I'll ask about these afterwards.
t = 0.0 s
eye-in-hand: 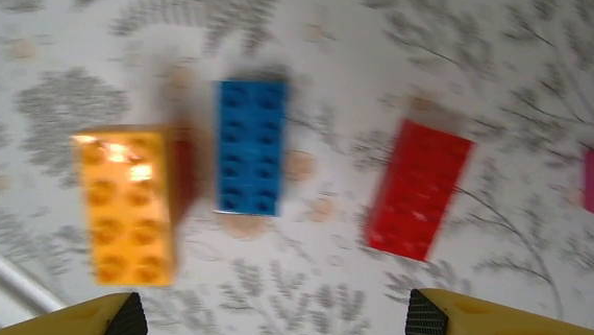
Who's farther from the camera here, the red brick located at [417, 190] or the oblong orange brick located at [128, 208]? The red brick
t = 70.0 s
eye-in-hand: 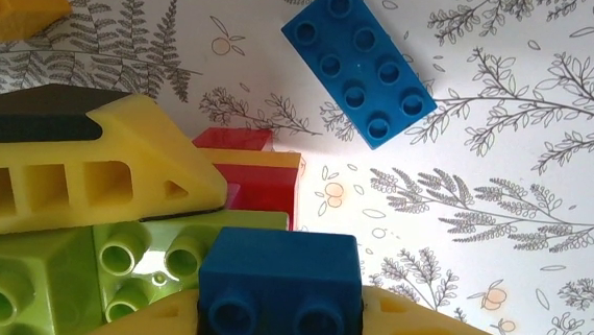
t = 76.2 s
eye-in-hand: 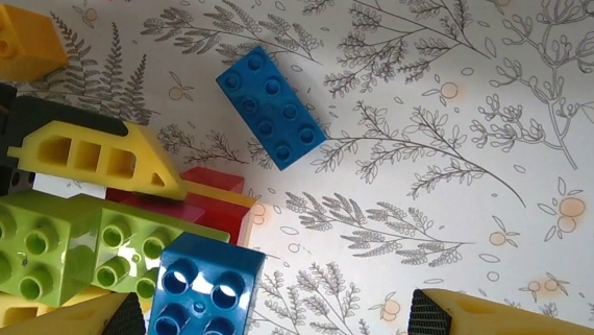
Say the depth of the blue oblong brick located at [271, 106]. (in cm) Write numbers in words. Twenty-two centimetres
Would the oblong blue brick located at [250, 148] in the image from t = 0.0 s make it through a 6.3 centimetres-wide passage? Yes
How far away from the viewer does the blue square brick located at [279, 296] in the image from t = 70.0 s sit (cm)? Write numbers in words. Eight centimetres
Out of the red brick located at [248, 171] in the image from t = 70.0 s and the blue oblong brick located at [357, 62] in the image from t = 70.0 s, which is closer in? The red brick
